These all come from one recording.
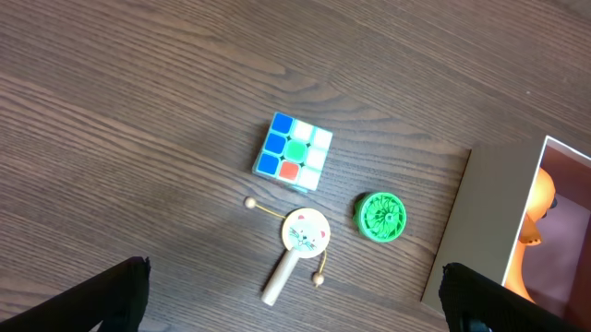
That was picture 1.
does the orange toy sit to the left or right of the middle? Right.
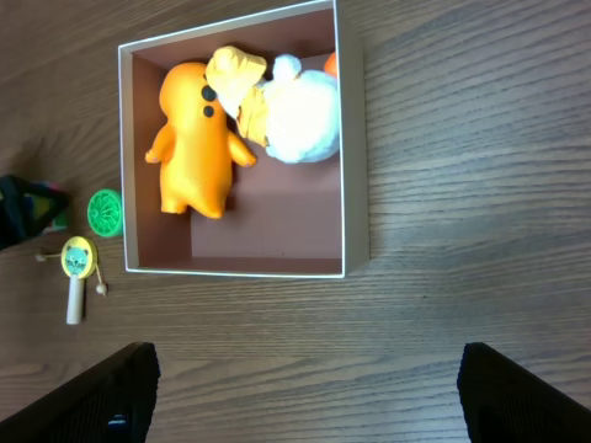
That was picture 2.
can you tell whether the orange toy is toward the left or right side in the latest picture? Left.
